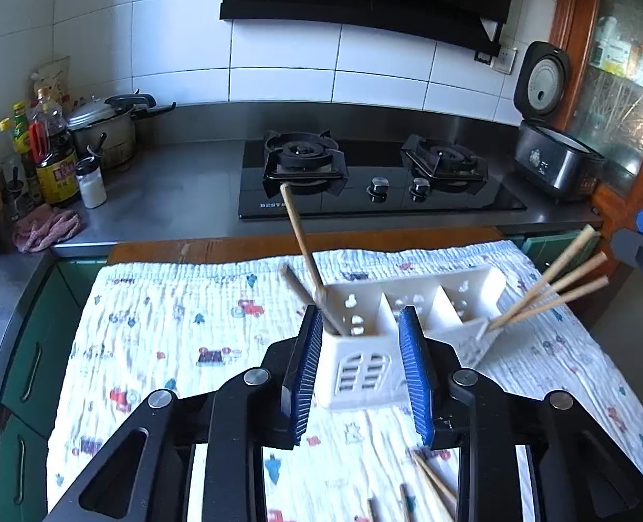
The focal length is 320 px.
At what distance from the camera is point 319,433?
309 millimetres

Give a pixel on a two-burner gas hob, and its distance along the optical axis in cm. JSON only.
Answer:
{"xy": [378, 178], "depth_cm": 73.8}

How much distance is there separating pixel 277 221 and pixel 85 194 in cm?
47.6

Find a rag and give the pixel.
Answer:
(44, 231)

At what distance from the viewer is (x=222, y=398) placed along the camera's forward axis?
0.237 ft

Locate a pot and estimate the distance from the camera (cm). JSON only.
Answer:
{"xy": [99, 126], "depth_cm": 65.4}

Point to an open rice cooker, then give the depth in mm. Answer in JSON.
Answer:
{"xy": [551, 157], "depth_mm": 771}

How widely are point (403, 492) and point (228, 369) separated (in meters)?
0.238

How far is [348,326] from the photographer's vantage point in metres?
0.315

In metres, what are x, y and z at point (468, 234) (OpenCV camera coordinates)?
(0.304, -0.052, 0.622)

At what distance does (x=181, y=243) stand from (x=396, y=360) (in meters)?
0.431

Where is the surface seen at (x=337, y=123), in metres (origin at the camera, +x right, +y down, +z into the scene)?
(0.046, -0.444, 0.982)

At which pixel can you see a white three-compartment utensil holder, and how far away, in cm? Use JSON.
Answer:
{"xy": [362, 367], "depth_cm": 27.2}

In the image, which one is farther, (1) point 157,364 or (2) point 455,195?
(2) point 455,195

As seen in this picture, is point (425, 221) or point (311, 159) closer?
point (425, 221)

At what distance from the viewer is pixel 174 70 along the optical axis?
791 mm

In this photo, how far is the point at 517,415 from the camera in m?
0.064

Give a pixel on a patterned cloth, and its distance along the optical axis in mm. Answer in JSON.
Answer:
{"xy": [174, 325], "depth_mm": 404}

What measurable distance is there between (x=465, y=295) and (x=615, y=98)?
112.0cm

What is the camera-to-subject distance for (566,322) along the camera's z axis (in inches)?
16.87

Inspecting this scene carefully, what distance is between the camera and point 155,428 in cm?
6.2

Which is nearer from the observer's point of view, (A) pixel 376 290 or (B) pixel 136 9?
(A) pixel 376 290

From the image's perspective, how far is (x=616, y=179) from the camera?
0.751 metres
